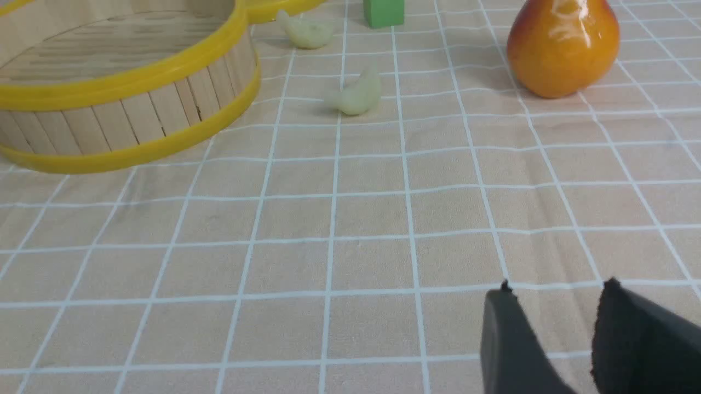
Planning a pinch grasp: is the dumpling narrower than the 60 mm finger gap?
yes

How far is the dumpling seen at (356, 94) away from the steamer seen at (137, 109) (mm)?
166 mm

In terms of depth, which comes first from the camera: the dumpling or the steamer?
the steamer

